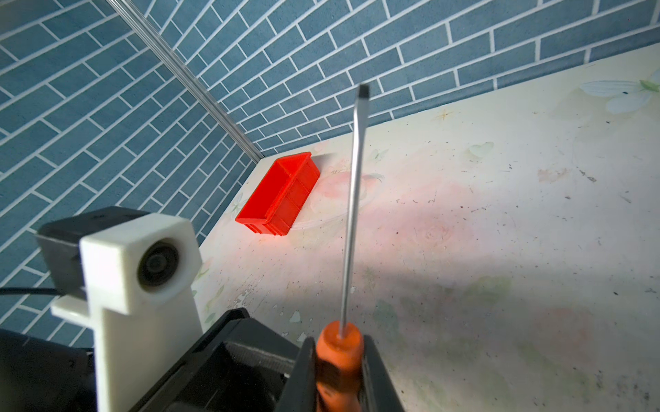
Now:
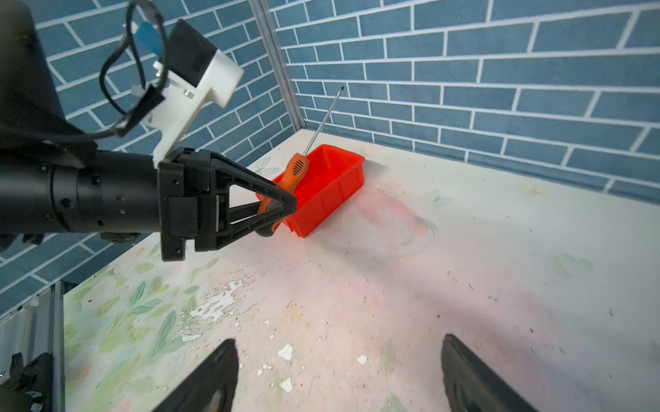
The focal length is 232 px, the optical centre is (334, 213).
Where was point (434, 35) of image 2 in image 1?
[322, 37]
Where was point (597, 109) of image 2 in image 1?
[453, 34]
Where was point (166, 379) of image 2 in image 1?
hidden
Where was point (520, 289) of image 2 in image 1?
[448, 184]
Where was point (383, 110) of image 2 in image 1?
[316, 111]
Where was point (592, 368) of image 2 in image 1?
[506, 208]
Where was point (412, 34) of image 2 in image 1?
[307, 44]
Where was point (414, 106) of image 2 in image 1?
[335, 97]
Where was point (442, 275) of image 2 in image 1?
[393, 205]
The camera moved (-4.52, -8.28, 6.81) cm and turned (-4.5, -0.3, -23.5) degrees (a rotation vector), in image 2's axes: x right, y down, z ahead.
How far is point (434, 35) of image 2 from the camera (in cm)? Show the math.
Same point in image 1: (322, 37)
Lens distortion: small, but non-square pixels can throw off triangulation
Estimated depth: about 40.0 cm
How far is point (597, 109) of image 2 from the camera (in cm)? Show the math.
Same point in image 1: (453, 34)
Lens distortion: small, but non-square pixels can throw off triangulation
Estimated depth: about 32.7 cm
